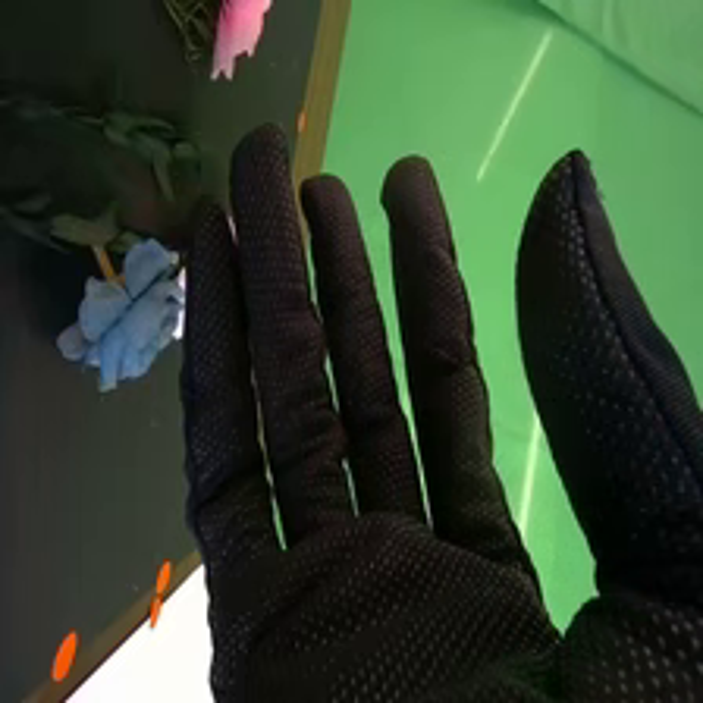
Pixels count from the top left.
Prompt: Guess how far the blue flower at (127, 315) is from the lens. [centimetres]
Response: 15.1 cm

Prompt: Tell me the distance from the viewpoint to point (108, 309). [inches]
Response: 5.7 in

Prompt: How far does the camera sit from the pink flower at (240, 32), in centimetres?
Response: 21.8 cm

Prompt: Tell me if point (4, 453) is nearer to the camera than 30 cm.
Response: yep

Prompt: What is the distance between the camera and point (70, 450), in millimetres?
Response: 173 mm

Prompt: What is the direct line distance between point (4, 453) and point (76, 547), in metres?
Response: 0.060 m

